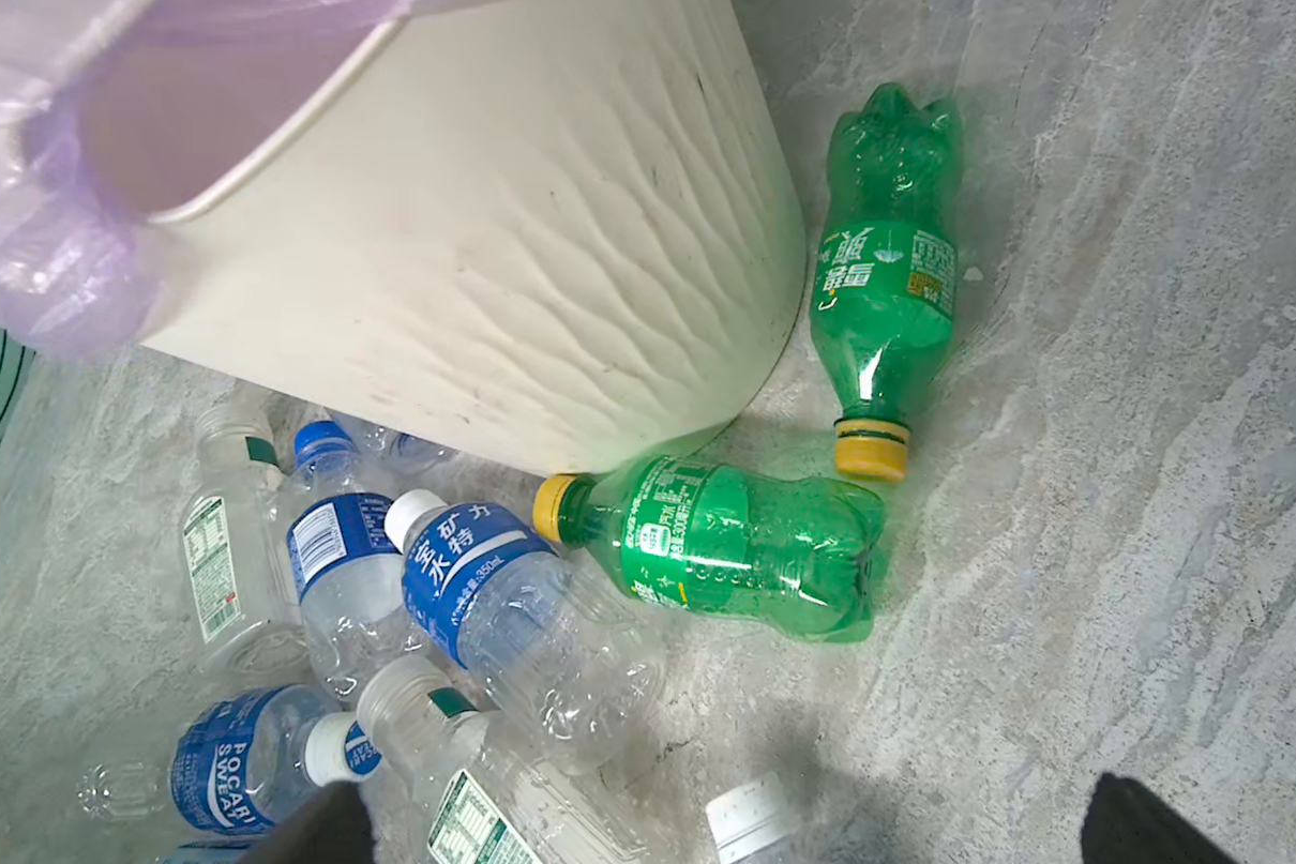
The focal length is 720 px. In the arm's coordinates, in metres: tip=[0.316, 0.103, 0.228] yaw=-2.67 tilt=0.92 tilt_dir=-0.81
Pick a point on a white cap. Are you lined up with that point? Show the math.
White cap: at (755, 817)
Going straight down, the gripper lands at: (919, 761)
Gap right in the picture ≈ -0.054 m
Gap up in the picture ≈ -0.016 m
Picture right, in the arm's axes = (cos(yaw), sin(yaw)) = (cos(-2.67), sin(-2.67)) = (-0.891, -0.454)
Picture up, in the arm's axes = (-sin(yaw), cos(yaw)) = (0.454, -0.891)
Move = gap right × picture right + gap up × picture up = -0.054 × (-0.891, -0.454) + (-0.016) × (0.454, -0.891) = (0.041, 0.039) m
Goal = tip + move = (0.316, 0.103) + (0.041, 0.039) = (0.357, 0.142) m
Length of the move = √(0.041² + 0.039²) = 0.057 m
Lined up (within 0.02 m)? 0.057 ≥ 0.02, so no
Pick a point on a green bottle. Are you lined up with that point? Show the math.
Green bottle: at (891, 255)
Going straight down, the gripper lands at: (919, 761)
Gap right in the picture ≈ 0.017 m, ignoring height (the point only appears left of the landing spot because of the viewpoint)
Gap up in the picture ≈ 0.177 m
Picture right, in the arm's axes = (cos(yaw), sin(yaw)) = (cos(-2.67), sin(-2.67)) = (-0.891, -0.454)
Picture up, in the arm's axes = (-sin(yaw), cos(yaw)) = (0.454, -0.891)
Move = gap right × picture right + gap up × picture up = 0.017 × (-0.891, -0.454) + 0.177 × (0.454, -0.891) = (0.065, -0.165) m
Goal = tip + move = (0.316, 0.103) + (0.065, -0.165) = (0.381, -0.062) m
Length of the move = √(0.065² + (-0.165)²) = 0.177 m
Lined up (within 0.02 m)? 0.177 ≥ 0.02, so no
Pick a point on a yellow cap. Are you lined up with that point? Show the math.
Yellow cap: at (870, 442)
Going straight down, the gripper lands at: (919, 761)
Gap right in the picture ≈ -0.001 m
Gap up in the picture ≈ 0.110 m
Picture right, in the arm's axes = (cos(yaw), sin(yaw)) = (cos(-2.67), sin(-2.67)) = (-0.891, -0.454)
Picture up, in the arm's axes = (-sin(yaw), cos(yaw)) = (0.454, -0.891)
Move = gap right × picture right + gap up × picture up = -0.001 × (-0.891, -0.454) + 0.110 × (0.454, -0.891) = (0.051, -0.098) m
Goal = tip + move = (0.316, 0.103) + (0.051, -0.098) = (0.367, 0.005) m
Length of the move = √(0.051² + (-0.098)²) = 0.110 m
Lined up (within 0.02 m)? 0.110 ≥ 0.02, so no
